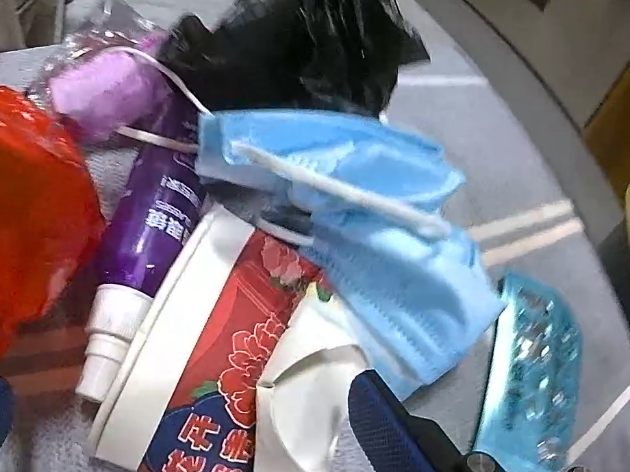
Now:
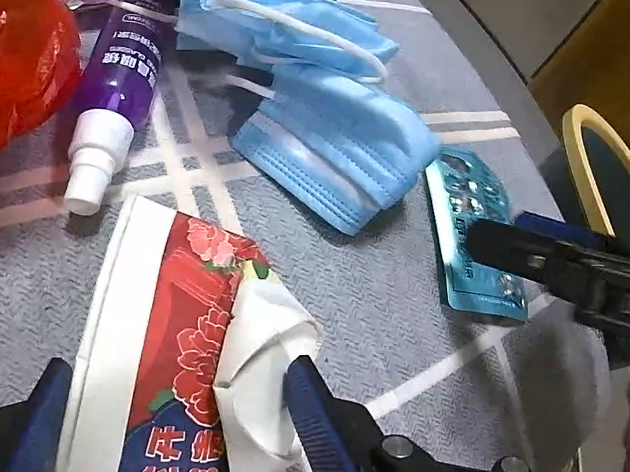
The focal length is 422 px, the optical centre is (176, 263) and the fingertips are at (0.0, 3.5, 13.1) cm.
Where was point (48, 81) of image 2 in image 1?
[52, 269]
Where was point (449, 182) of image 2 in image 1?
[521, 322]
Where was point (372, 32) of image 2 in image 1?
[433, 167]
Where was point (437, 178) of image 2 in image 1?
[509, 316]
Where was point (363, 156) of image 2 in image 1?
[412, 325]
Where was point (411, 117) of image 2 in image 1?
[470, 276]
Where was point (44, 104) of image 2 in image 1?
[50, 297]
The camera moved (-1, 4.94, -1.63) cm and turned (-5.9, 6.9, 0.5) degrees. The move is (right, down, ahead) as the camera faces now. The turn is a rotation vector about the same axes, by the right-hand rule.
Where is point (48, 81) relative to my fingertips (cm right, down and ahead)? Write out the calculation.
Same point in image 1: (52, 269)
Lens distortion: too large to triangulate
Estimated depth ~ 11.3 cm
Right of the camera ~ -3.8 cm
Down from the camera ~ -5.4 cm
Offset = (right, down, depth) - fingertips = (-3.8, -5.4, 11.3) - (0.0, 3.5, 13.1) = (-3.8, -8.9, -1.8) cm
Between the fingers? no
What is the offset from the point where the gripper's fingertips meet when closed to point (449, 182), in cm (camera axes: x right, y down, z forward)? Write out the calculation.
Same point in image 1: (521, 322)
Lens distortion: too large to triangulate
Estimated depth ~ 18.5 cm
Right of the camera ~ 14.3 cm
Down from the camera ~ -4.3 cm
Offset = (right, down, depth) - fingertips = (14.3, -4.3, 18.5) - (0.0, 3.5, 13.1) = (14.3, -7.8, 5.4) cm
Between the fingers? no
